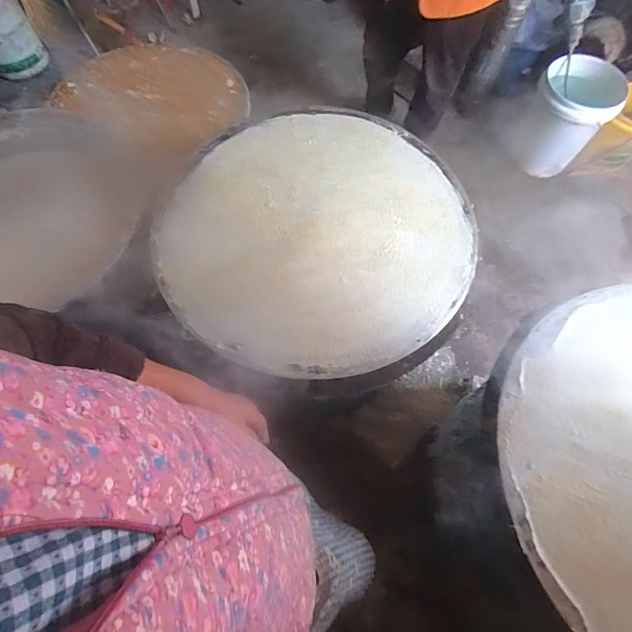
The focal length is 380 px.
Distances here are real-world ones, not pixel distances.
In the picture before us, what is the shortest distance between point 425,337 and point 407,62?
1.601m

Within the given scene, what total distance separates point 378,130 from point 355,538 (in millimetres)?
813

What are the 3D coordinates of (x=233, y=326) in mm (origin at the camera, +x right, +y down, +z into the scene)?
(-144, 18, 667)

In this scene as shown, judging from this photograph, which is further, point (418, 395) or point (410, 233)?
point (418, 395)

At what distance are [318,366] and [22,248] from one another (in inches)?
28.77

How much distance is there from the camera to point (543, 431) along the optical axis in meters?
0.588

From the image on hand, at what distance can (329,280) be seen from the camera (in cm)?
68.9

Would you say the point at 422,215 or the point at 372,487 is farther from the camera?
the point at 372,487

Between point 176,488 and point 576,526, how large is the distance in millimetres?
571

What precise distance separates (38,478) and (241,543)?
0.529 feet

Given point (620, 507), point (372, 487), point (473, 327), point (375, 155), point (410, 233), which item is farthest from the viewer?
point (473, 327)

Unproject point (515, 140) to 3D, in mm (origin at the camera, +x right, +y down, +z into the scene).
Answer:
(910, -801, 1745)

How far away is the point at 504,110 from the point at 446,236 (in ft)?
4.395

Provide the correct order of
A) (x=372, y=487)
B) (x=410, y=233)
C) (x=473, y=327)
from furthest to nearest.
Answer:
(x=473, y=327) → (x=372, y=487) → (x=410, y=233)

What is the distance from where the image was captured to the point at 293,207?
754 millimetres

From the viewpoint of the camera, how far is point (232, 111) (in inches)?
45.18

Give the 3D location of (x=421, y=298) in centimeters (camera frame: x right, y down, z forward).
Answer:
(19.0, -3.2, 68.7)

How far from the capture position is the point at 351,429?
3.920 ft

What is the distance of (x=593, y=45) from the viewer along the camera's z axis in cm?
149.8

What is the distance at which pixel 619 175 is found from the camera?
5.744 feet

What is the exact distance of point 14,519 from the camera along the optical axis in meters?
0.154

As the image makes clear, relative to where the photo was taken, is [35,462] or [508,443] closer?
[35,462]

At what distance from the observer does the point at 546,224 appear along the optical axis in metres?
1.983
